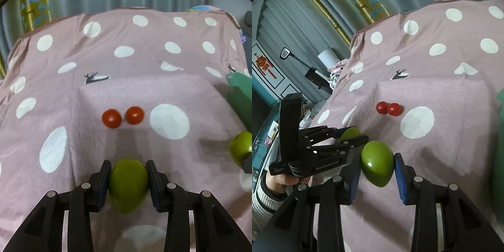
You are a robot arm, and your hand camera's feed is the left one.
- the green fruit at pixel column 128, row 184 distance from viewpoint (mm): 84
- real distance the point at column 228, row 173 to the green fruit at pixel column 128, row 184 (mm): 160
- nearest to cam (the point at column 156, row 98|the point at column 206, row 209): point at column 206, row 209
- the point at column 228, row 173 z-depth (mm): 120
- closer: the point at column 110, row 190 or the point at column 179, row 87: point at column 110, row 190
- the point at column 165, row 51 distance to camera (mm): 368
